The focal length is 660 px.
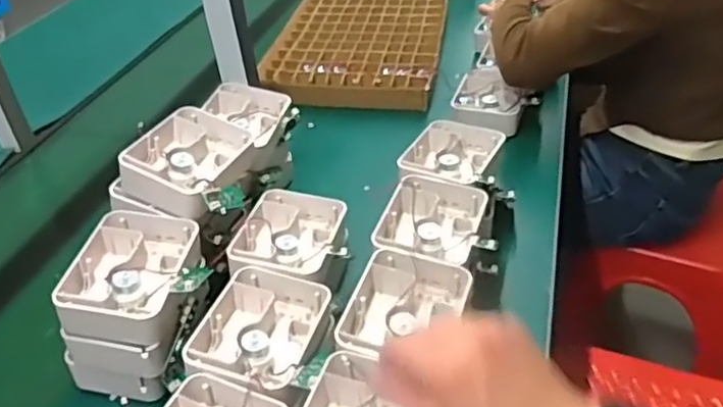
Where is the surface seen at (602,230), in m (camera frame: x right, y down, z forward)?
(0.394, 0.040, 1.103)

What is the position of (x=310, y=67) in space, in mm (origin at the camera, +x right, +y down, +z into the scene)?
(-87, -229, 1084)

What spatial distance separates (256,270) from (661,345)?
1.176 meters

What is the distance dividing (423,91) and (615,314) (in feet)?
2.771

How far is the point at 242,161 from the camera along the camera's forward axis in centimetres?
71.9

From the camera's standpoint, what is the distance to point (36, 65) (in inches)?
77.92

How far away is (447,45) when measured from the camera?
3.926 ft

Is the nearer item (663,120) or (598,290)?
(663,120)

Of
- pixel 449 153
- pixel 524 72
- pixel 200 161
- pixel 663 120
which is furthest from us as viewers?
pixel 663 120

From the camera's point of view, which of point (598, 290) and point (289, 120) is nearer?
point (289, 120)

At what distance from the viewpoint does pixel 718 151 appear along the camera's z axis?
1.015 metres

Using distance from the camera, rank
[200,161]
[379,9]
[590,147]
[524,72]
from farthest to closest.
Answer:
[379,9] > [590,147] > [524,72] > [200,161]

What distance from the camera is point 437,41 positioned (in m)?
1.136

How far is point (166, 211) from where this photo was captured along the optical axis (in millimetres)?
669

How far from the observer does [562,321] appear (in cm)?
113.6

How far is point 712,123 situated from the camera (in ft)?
3.263

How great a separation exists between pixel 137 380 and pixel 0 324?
0.258 meters

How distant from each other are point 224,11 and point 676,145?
69.7cm

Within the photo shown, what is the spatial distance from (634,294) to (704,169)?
0.565 metres

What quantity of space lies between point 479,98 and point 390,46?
0.744ft

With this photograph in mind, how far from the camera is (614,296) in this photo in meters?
1.559

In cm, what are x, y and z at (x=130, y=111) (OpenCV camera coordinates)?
(-44.7, -17.8, 123.8)

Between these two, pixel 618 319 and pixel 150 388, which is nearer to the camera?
pixel 150 388
